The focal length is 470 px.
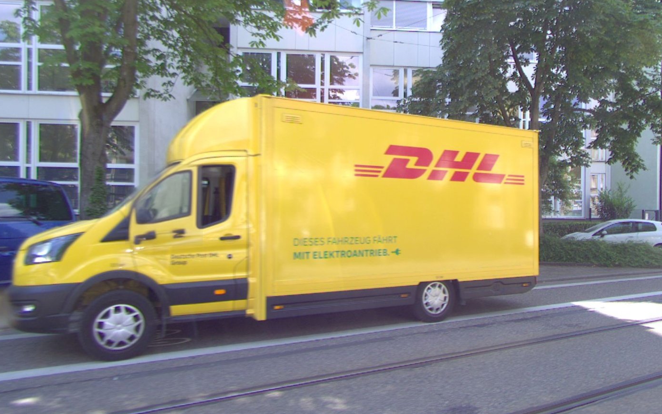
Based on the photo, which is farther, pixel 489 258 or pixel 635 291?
pixel 635 291

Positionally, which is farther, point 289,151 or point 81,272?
point 289,151

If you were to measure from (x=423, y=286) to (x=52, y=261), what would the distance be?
4.34 metres

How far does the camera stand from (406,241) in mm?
6344

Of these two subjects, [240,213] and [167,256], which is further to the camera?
[240,213]

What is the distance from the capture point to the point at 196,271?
5.33 m

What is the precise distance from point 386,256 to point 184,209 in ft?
8.33

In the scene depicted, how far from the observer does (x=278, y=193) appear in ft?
18.5

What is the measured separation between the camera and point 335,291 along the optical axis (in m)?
5.98

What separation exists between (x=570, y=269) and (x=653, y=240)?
4756 millimetres

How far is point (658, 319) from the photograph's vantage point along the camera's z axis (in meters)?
6.26

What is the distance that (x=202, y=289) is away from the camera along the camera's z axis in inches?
208

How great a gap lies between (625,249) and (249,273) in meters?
13.3

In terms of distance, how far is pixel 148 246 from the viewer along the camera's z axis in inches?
203

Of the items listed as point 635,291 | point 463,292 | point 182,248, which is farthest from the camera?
point 635,291

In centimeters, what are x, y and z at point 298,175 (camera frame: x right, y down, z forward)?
(-37, -36, 571)

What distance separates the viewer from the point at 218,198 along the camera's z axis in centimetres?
726

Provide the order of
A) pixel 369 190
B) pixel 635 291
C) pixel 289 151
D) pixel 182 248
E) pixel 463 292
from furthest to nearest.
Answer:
pixel 635 291
pixel 463 292
pixel 369 190
pixel 289 151
pixel 182 248

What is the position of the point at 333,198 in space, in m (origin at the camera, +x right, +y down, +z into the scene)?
(0.04, -0.11, 5.92)

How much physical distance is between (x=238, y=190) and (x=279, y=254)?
859mm

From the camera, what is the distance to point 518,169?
7155mm

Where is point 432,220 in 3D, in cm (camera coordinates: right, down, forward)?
(143, 19, 650)

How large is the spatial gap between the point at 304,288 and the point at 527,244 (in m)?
3.79
